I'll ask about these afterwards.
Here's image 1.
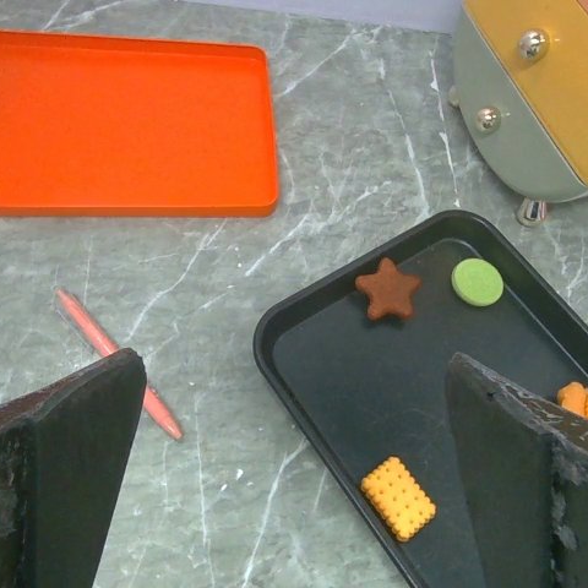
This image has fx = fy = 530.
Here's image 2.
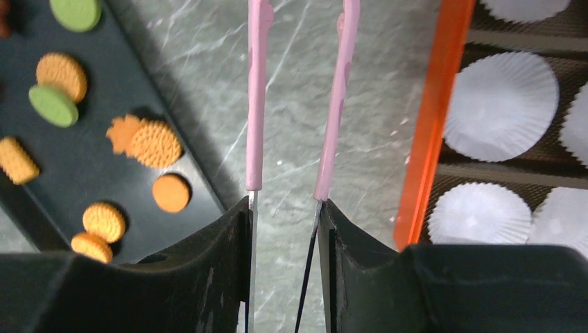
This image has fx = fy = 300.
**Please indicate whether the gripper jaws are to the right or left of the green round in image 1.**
left

